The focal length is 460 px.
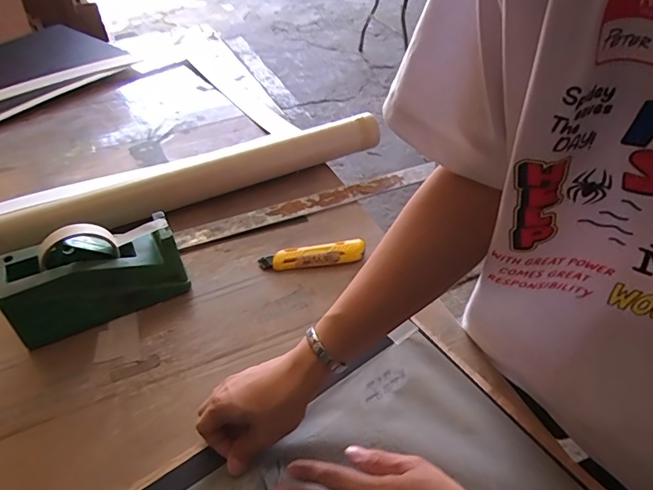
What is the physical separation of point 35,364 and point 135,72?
0.796 meters

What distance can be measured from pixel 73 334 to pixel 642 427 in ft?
1.942

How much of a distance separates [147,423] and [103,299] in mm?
158

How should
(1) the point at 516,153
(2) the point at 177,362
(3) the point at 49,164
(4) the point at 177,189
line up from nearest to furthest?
(1) the point at 516,153 < (2) the point at 177,362 < (4) the point at 177,189 < (3) the point at 49,164

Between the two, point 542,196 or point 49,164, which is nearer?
point 542,196

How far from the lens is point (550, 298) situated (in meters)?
0.424

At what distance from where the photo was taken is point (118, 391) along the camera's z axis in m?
0.496

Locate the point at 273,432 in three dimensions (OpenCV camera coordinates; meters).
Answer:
(-0.048, 0.165, 0.411)

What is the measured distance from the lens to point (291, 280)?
614 mm

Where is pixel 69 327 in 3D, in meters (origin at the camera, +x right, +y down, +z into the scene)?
(-0.309, 0.098, 0.531)

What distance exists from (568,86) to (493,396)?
354mm

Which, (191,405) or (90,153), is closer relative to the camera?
(191,405)

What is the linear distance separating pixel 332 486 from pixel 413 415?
0.383 feet

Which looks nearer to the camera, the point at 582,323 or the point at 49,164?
the point at 582,323

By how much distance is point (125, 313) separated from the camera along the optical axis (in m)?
0.563

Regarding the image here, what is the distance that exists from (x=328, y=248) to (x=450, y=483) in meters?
0.321

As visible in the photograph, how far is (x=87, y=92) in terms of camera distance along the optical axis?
0.986m

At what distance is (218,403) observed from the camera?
1.384 ft

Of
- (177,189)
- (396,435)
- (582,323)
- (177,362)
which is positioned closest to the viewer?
(582,323)

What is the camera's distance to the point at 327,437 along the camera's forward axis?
1.523 feet

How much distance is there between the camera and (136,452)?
1.477 feet

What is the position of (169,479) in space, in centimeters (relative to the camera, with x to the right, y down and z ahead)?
(-15.0, 22.0, 43.3)

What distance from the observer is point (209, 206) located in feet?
2.331
